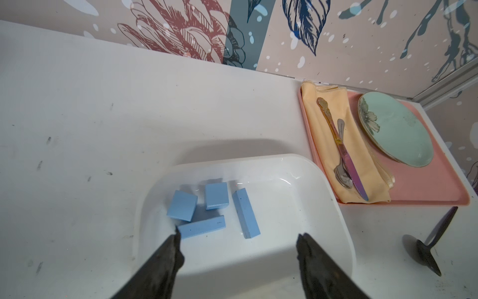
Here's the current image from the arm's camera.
1. Which direction and how far sideways to align the fingertips with the blue cube @ (181, 209)? Answer in meters. A rough figure will do.
left: 0.07
2. how far till the fingertips are even with the blue cube @ (181, 209)
Answer in meters. A rough figure will do. Leave out the unit.
0.09
3. How much reach is still needed along the approach axis to get level with the blue bar block @ (248, 221)? Answer in meters. A rough figure will do. Leave out the unit.
0.10
4. Lateral offset direction of the blue bar block @ (248, 221) relative to the TCP: left or right?
right
